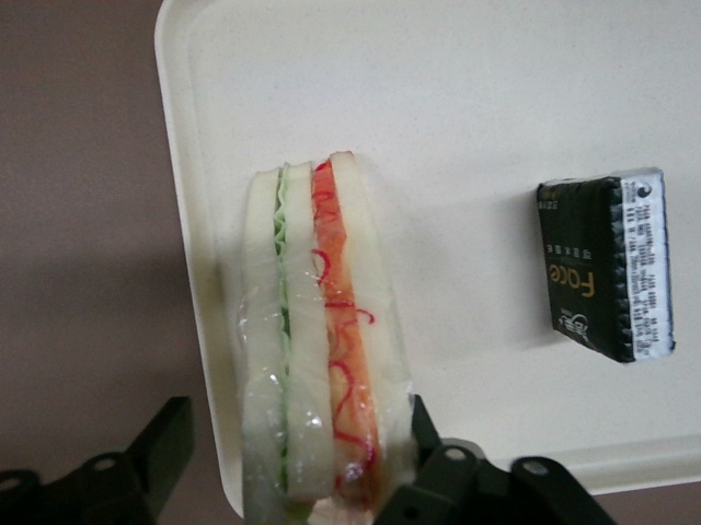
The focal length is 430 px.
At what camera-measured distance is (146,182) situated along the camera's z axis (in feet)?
0.656

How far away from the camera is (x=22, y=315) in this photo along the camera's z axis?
0.671 feet

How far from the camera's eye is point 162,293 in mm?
207

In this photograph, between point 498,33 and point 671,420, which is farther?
point 671,420

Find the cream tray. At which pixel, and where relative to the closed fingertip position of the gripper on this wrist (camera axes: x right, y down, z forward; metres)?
(460, 131), offset (0.063, -0.118, 0.040)

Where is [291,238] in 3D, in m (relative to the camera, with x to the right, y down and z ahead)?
(-0.023, -0.011, 0.158)

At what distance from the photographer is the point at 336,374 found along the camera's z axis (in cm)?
12.5

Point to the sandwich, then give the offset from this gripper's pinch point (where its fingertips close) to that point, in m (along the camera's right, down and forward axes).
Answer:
(319, 373), offset (0.002, -0.021, -0.039)

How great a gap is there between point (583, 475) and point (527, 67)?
0.704 feet

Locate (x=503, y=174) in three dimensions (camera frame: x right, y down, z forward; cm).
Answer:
(7.3, -4.6, 20.7)

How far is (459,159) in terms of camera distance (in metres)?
0.205

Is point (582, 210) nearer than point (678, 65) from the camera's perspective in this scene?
Yes

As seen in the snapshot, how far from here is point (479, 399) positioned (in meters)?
0.222

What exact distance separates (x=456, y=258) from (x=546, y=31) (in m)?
0.115

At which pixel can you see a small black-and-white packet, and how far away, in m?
(605, 266), 0.164 m

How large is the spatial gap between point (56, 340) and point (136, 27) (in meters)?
0.153

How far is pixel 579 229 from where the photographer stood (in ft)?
0.581

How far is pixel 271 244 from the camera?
16.0 cm

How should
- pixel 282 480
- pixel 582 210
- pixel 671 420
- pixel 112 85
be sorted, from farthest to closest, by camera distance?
pixel 671 420 > pixel 112 85 > pixel 582 210 > pixel 282 480

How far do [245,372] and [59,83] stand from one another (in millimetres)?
165
